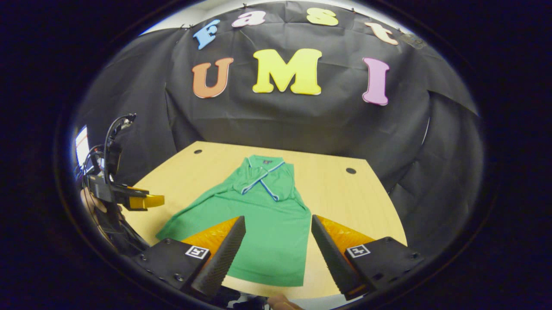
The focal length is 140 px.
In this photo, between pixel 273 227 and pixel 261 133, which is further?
pixel 261 133

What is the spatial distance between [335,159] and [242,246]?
642 mm

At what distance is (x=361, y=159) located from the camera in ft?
2.320

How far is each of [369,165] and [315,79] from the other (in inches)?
23.39

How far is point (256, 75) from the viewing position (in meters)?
0.605

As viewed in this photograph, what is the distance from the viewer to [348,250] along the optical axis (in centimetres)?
6.2

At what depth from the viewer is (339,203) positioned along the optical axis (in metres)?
0.412

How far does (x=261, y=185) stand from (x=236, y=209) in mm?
145

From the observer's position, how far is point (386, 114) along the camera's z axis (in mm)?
535

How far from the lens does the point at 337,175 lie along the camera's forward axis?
1.874ft

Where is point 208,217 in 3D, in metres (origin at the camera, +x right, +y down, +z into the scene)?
(-0.198, 0.193, 0.334)

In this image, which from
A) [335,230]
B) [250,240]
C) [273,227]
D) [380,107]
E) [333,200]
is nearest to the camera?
[335,230]

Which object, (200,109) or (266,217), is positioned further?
(200,109)

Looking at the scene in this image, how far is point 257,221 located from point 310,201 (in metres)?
0.189

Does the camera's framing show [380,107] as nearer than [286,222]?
No

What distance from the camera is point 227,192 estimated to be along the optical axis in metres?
0.441

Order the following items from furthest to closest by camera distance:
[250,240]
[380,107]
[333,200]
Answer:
[380,107]
[333,200]
[250,240]

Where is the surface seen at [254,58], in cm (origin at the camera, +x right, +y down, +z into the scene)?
(-12.1, -62.2, 55.9)

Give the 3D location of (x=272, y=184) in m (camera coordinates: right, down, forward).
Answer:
(-0.016, 0.107, 0.496)

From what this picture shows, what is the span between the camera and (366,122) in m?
0.595

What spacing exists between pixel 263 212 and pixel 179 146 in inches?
35.78

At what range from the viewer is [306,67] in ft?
1.751

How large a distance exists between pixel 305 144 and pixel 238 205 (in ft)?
1.700
